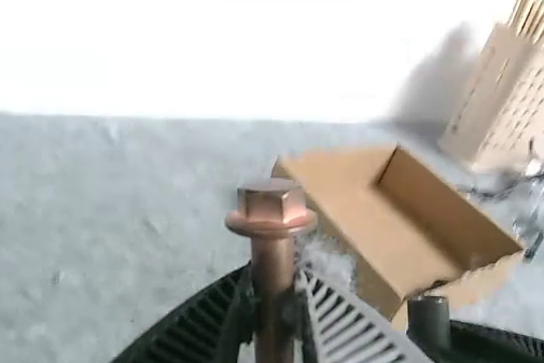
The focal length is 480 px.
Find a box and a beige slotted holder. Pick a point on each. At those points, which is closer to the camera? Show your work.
Box: at (414, 234), depth ~ 44.8 cm
Beige slotted holder: at (524, 88), depth ~ 56.3 cm
Depths: 44.8 < 56.3
Closer: box
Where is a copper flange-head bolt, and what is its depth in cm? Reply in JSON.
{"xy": [273, 212], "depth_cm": 11.3}
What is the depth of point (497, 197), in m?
0.560
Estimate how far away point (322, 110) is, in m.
0.586
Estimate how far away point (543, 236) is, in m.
0.508
